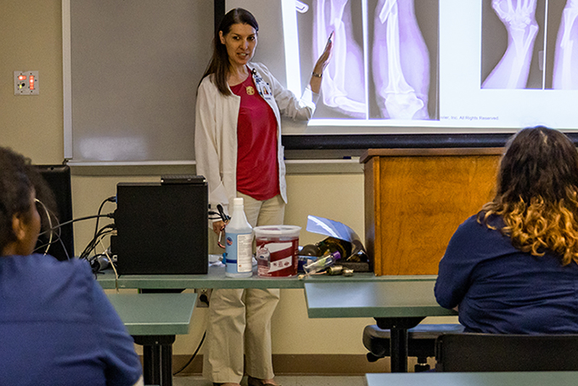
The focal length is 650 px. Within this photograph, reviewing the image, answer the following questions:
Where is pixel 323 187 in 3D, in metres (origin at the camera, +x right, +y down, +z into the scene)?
(0.18, -0.03, 3.33)

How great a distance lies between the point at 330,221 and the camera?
2.19 metres

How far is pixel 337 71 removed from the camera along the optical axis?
3.27 meters

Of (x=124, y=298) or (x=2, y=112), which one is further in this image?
(x=2, y=112)

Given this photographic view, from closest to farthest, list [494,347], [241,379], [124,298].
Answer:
[494,347], [124,298], [241,379]

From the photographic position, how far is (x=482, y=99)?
3273mm

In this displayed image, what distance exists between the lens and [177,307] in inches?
64.7

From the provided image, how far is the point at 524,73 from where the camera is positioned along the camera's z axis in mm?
3284

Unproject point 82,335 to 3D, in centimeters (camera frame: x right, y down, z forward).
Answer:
(-27, 18, 82)

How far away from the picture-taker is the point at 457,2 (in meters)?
3.25

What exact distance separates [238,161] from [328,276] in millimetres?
1101

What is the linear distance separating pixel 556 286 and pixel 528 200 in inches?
8.8

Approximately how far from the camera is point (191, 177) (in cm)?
201

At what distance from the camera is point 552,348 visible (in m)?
1.30

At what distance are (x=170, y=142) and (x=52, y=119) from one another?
635 mm

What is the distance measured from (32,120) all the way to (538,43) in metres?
2.59

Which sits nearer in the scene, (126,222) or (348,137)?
(126,222)

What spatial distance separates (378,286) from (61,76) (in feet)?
7.14

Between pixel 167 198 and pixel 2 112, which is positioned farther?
pixel 2 112

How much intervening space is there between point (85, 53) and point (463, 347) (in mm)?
2570

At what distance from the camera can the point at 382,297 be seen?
5.91 ft

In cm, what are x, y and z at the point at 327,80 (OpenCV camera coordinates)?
(19, -56, 327)

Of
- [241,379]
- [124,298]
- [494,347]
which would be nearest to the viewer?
[494,347]
